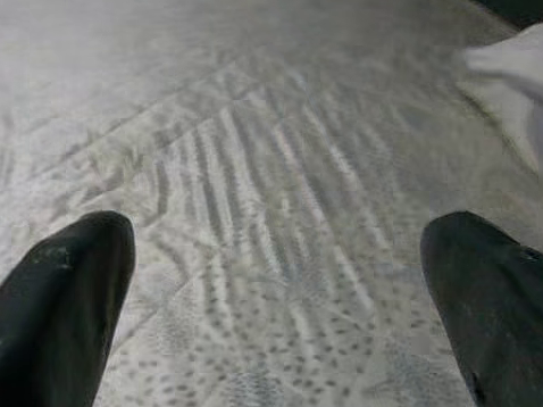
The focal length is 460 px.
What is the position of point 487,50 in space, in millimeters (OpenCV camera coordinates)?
(345, -245, 751)

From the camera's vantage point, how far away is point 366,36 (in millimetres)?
984

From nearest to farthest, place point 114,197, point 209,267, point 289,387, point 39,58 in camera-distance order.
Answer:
point 289,387 → point 209,267 → point 114,197 → point 39,58

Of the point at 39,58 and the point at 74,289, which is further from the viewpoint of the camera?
the point at 39,58

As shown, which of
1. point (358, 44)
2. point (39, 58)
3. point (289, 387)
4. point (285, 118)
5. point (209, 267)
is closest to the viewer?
point (289, 387)

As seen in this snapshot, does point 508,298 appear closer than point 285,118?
Yes

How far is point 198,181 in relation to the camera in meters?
0.605

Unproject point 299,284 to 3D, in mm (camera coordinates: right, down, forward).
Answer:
(29, 86, 491)

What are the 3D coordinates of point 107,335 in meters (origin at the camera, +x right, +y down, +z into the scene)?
(-0.032, 0.025, 0.087)

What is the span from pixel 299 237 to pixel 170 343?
195mm

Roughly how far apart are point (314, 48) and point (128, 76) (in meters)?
0.370

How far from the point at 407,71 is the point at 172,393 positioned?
727 millimetres

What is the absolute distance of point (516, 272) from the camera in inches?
2.84

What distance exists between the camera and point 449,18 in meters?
1.084

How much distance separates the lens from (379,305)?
47.9cm

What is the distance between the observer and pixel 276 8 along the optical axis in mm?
1076

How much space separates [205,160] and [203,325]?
0.264 meters

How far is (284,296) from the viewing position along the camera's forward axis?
479 millimetres

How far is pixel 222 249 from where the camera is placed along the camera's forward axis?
520 mm

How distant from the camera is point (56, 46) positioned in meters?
0.873

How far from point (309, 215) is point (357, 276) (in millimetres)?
104

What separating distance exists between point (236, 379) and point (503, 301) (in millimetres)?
371

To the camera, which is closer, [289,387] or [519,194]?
[289,387]
